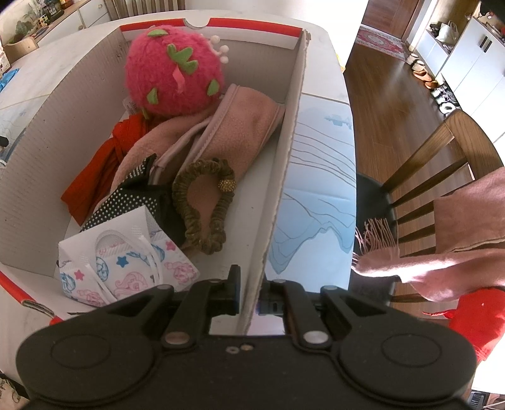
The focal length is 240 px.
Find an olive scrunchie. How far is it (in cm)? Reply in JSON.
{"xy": [211, 244], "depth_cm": 17.7}
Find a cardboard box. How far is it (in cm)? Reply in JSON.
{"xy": [274, 59], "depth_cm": 19.4}
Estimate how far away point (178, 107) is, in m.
0.17
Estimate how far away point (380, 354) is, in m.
0.04
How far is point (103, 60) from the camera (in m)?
0.18
